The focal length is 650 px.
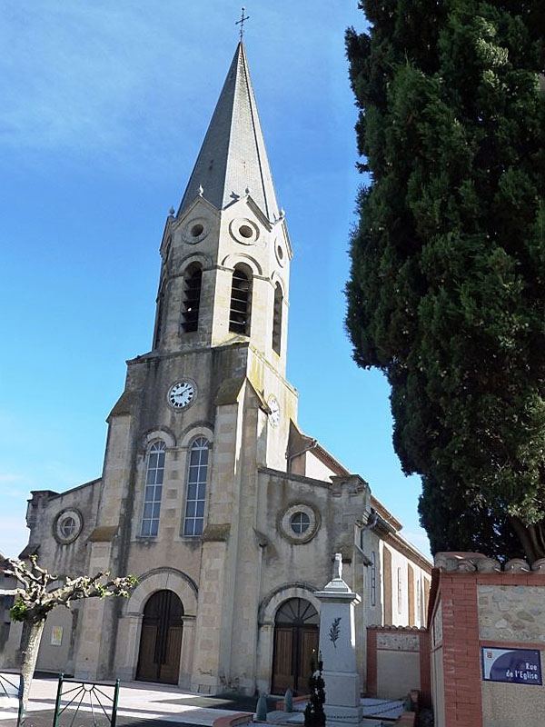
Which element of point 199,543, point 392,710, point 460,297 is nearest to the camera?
point 460,297

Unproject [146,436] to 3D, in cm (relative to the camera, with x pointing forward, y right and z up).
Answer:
(2370, -460, -268)

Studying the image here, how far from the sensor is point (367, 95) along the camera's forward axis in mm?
14070

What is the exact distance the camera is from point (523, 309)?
1020cm

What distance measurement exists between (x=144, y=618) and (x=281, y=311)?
42.7 feet

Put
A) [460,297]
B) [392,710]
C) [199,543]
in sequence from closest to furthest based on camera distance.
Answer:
[460,297]
[392,710]
[199,543]

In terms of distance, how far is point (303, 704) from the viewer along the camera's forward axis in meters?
16.5

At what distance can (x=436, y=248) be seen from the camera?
10.8 m

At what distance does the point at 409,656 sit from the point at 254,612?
187 inches

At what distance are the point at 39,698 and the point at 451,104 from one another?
53.0 feet

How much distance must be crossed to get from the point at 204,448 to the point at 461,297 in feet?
46.0

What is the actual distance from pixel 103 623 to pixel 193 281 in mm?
13068

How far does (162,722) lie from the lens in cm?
1321

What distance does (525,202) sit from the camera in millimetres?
10516

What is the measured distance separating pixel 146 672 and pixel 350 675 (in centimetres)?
939

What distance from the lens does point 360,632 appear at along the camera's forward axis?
19.2 m

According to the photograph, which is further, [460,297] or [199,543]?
[199,543]

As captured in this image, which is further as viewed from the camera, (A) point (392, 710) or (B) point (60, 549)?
(B) point (60, 549)

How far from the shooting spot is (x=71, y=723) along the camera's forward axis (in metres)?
12.2

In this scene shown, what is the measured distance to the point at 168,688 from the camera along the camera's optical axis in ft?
63.7

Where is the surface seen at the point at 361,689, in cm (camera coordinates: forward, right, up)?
(1884, 260, -947)

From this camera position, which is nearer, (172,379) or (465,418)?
(465,418)

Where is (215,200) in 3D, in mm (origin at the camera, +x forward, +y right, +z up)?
(26922, -2359, 6775)
